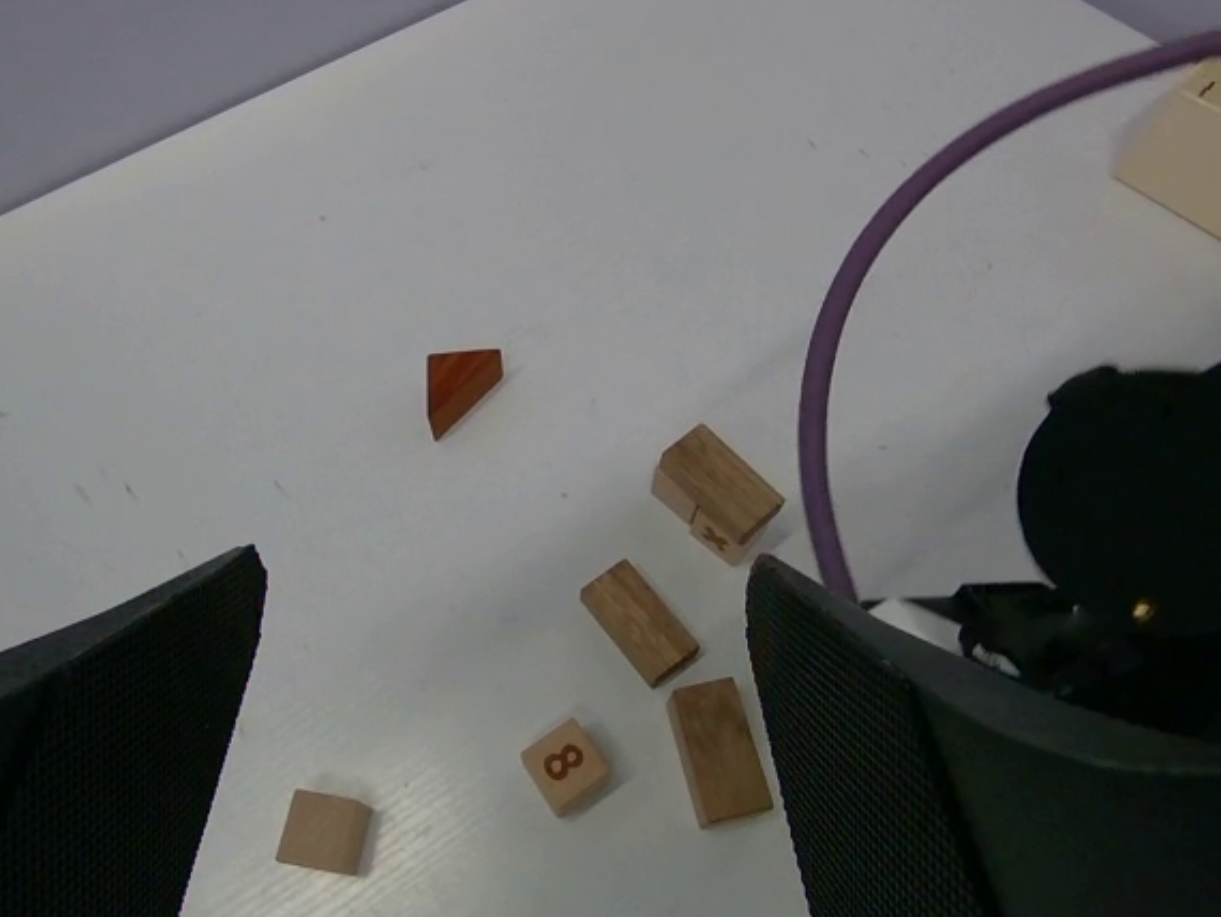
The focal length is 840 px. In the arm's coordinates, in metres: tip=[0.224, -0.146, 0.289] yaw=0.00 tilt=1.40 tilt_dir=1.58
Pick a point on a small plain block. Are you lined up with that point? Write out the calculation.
Small plain block: pixel (566, 763)
Going straight down, the gripper lands at: (542, 790)
Error right in the image ≈ 0.011 m
Error up in the image ≈ 0.012 m
Image right, in the arm's axes = (cos(yaw), sin(yaw)) = (cos(0.00), sin(0.00)) = (1.000, 0.000)
Image up, in the arm's axes = (-sin(yaw), cos(yaw)) = (0.000, 1.000)
Move = error right * image right + error up * image up = 0.011 * (1.000, 0.000) + 0.012 * (0.000, 1.000) = (0.011, 0.012) m
New position = tip + move = (0.224, -0.146) + (0.011, 0.012) = (0.235, -0.134) m
Distance to move = sqrt(0.011^2 + 0.012^2) = 0.016 m
Lined up (within 0.02 m)? 0.016 < 0.02, so yes
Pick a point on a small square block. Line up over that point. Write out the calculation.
Small square block: pixel (328, 828)
Going straight down, the gripper lands at: (542, 790)
Error right in the image ≈ -0.094 m
Error up in the image ≈ -0.017 m
Image right, in the arm's axes = (cos(yaw), sin(yaw)) = (cos(0.00), sin(0.00)) = (1.000, 0.000)
Image up, in the arm's axes = (-sin(yaw), cos(yaw)) = (0.000, 1.000)
Move = error right * image right + error up * image up = -0.094 * (1.000, 0.000) + (-0.017) * (0.000, 1.000) = (-0.094, -0.017) m
New position = tip + move = (0.224, -0.146) + (-0.094, -0.017) = (0.130, -0.163) m
Distance to move = sqrt((-0.094)^2 + (-0.017)^2) = 0.096 m
Lined up before the move (within 0.02 m)? 0.096 >= 0.02, so no
